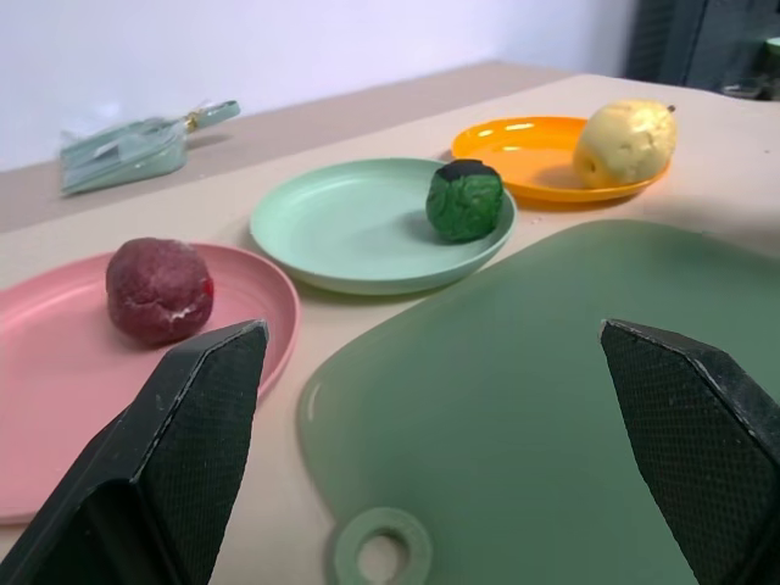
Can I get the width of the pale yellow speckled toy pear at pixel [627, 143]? about 3.1 in
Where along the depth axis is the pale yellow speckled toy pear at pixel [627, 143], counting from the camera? about 15.1 in
